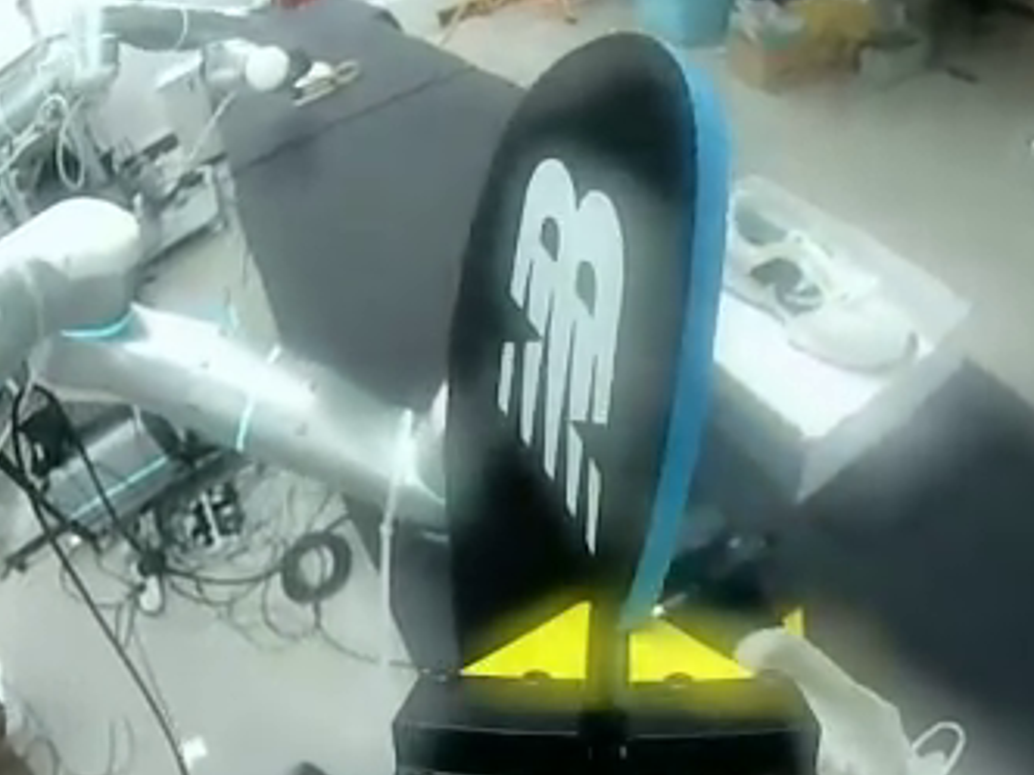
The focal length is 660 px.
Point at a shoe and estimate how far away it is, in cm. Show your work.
Position in the image: (780, 269)
Opposite edges: (786, 332), (834, 259)
Apparent size = sqrt((834 - 786)^2 + (332 - 259)^2) = 87 px
Actual size: about 10.4 cm
Depth = focal length * actual size / apparent size = 660 * 10.4 / 87 = 78.9 cm
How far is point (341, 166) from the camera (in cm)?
125.6
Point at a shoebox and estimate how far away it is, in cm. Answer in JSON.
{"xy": [795, 452], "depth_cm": 58.0}
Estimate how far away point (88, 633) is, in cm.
132.1
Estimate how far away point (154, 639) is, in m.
1.32
